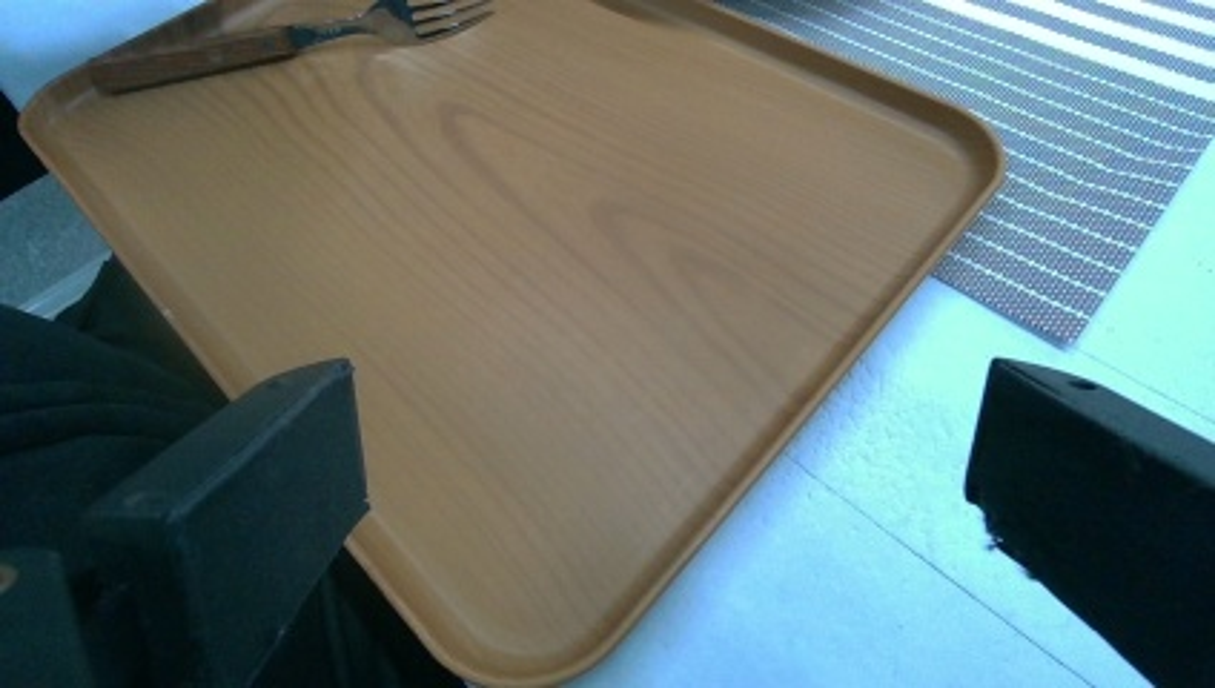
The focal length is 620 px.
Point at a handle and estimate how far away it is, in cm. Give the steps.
Pixel: (124, 73)
Edge pixels: (93, 78), (293, 42)
Size in pixels = sqrt((293 - 93)^2 + (78 - 42)^2) = 203 px
Real size ≈ 10.2 cm
Distance = focal length * real size / size in pixels = 620 * 10.2 / 203 = 31.2 cm
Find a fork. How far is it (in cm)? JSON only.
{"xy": [267, 44], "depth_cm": 31.6}
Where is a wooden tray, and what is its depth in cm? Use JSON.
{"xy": [600, 210], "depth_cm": 24.2}
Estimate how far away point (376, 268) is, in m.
0.238
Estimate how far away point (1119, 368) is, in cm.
19.5
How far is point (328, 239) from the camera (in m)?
0.248
